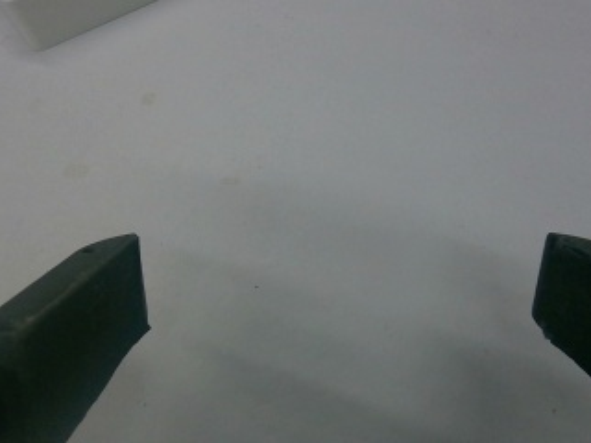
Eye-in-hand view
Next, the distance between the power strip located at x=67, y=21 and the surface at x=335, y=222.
160 millimetres
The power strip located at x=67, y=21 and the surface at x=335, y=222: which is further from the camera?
the power strip located at x=67, y=21
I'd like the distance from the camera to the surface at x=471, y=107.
162 millimetres
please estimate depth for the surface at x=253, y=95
170 millimetres
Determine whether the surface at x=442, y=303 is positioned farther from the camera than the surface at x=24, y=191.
no
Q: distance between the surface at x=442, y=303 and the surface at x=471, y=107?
87 millimetres
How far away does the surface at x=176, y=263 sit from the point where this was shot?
131 millimetres
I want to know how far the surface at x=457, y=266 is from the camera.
127 millimetres
